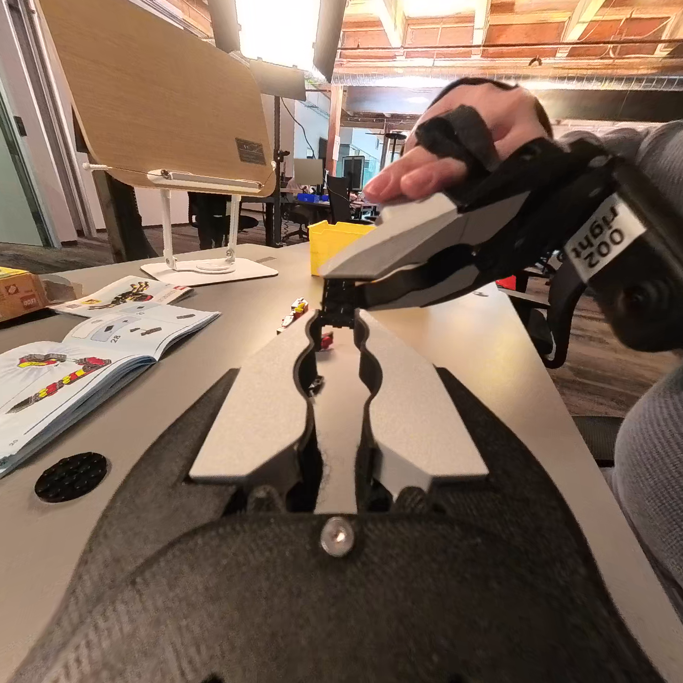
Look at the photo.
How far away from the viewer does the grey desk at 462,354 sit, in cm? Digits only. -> 38.2
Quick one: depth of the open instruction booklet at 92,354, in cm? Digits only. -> 25.4
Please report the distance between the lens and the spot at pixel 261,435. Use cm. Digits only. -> 7.3
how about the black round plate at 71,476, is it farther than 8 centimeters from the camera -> yes
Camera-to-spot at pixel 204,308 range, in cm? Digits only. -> 42.0
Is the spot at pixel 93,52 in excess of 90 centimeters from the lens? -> no
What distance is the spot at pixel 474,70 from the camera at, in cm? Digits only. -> 459.4
